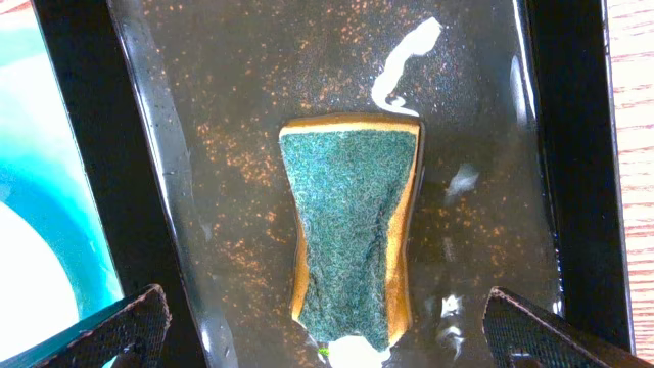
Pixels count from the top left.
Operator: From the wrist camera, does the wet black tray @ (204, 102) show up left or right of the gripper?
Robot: left
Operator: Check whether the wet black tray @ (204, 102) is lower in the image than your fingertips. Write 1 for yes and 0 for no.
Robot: 0
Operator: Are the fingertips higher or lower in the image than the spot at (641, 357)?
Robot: higher
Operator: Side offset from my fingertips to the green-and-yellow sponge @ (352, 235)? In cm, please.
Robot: right by 1.1 centimetres
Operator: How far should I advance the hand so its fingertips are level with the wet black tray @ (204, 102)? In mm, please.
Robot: 87 millimetres
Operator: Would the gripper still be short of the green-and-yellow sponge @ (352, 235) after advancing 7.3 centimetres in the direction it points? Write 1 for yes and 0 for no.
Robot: 0
